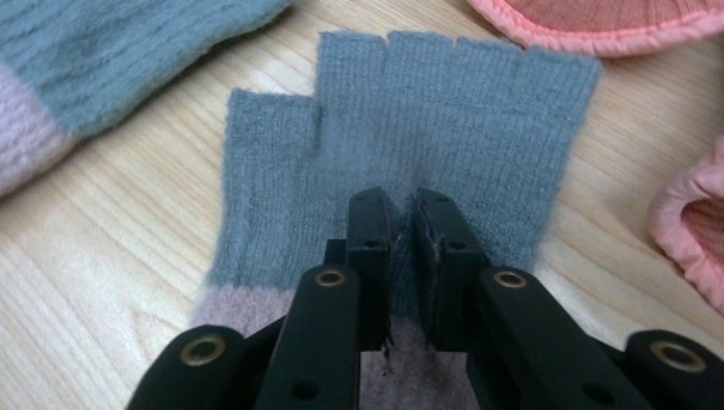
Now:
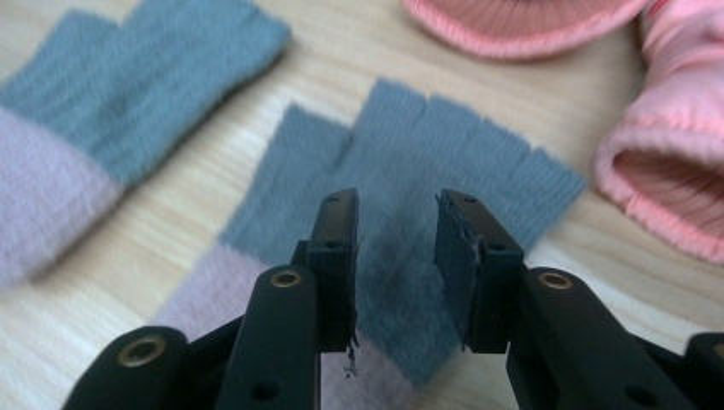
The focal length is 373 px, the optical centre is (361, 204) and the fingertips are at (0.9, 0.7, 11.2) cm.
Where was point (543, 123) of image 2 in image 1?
[597, 144]
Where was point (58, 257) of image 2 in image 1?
out of view
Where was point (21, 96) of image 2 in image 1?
out of view
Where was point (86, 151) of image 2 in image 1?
[34, 89]
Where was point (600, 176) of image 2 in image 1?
[659, 225]
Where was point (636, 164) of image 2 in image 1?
[715, 219]
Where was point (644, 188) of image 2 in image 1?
[715, 249]
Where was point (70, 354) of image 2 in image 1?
out of view
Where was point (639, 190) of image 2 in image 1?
[708, 251]
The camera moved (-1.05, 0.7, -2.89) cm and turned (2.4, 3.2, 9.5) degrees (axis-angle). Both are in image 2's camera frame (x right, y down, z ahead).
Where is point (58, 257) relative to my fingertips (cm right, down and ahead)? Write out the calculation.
Match in image 1: out of view, so can't triangulate
Depth ≈ 14.4 cm
Right of the camera = (x - centre x) · depth / focal length = (58 - 361) · 14.4 / 373 = -11.7 cm
Down from the camera = (y - centre y) · depth / focal length = (257 - 204) · 14.4 / 373 = 2.0 cm
From the fingertips = (right, down, depth) - fingertips = (-11.7, 2.0, 14.4) - (0.9, 0.7, 11.2) = (-12.6, 1.3, 3.2) cm
Between the fingers? no
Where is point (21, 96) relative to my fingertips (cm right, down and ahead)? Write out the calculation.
Match in image 1: out of view, so can't triangulate
Depth ≈ 16.3 cm
Right of the camera ≈ -15.0 cm
Down from the camera ≈ -4.8 cm
From the fingertips = (right, down, depth) - fingertips = (-15.0, -4.8, 16.3) - (0.9, 0.7, 11.2) = (-15.9, -5.5, 5.1) cm
Between the fingers? no
